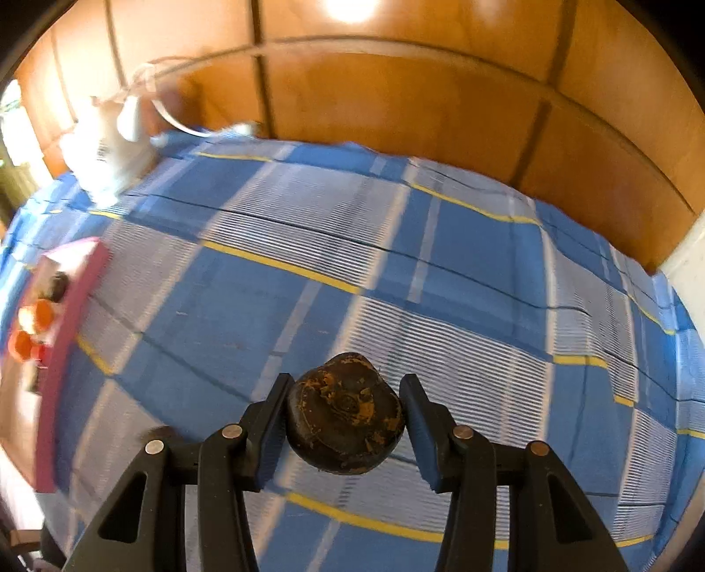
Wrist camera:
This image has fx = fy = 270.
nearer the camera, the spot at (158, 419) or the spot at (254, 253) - the spot at (158, 419)
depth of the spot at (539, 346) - 186 millimeters
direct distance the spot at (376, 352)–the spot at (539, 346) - 142 millimeters
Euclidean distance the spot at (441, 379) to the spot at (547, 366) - 101 millimeters
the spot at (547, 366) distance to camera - 177 millimeters
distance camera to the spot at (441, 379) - 177 millimeters
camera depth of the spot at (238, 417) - 162 millimeters
